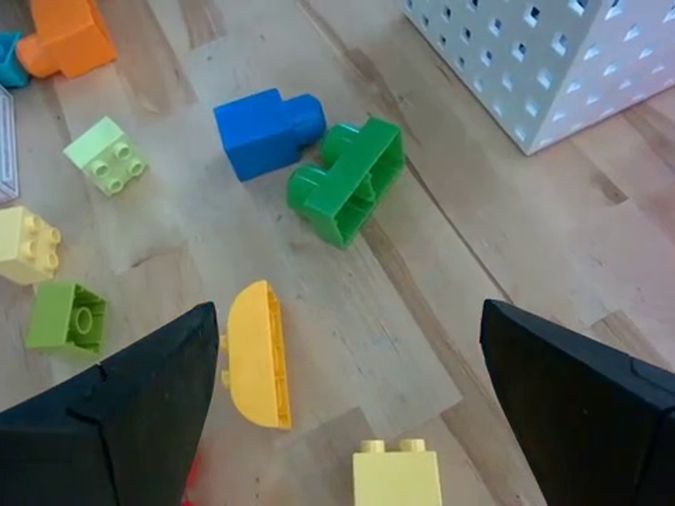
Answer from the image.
The blue brick at <265, 132> and the yellow curved brick at <256, 353>: which one is nearer to the camera? Reply in plain English.
=> The yellow curved brick is nearer.
Distance of pixel <145, 59> from the lens? Reply in plain English.
=> Somewhere near 12.6 inches.
Which of pixel <110, 208> or pixel <595, 72> is the shorter distance from the camera? Reply in plain English.
=> Pixel <595, 72> is closer to the camera.
